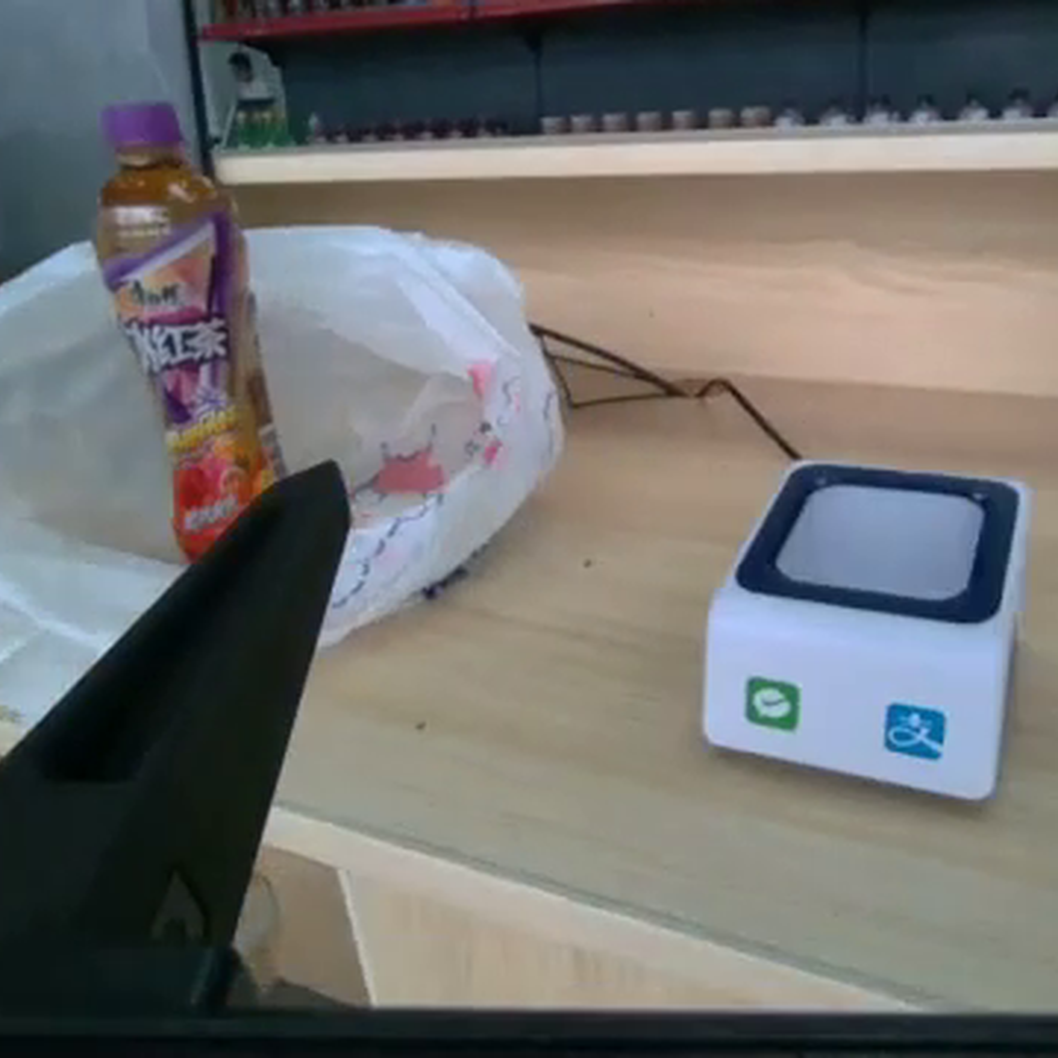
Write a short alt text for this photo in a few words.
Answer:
Bottled drink and scanner at shop counter
How much jaw opening does the white barcode scanner seen at (877, 636) require? A rough figure will do. Say it as you would aloud.
Answer:
nine centimetres
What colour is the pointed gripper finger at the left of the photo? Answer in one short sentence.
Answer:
The gripper finger is black.
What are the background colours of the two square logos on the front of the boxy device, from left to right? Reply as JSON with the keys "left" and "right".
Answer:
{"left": "green", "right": "blue"}
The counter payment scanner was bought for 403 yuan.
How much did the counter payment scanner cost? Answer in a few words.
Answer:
403 yuan
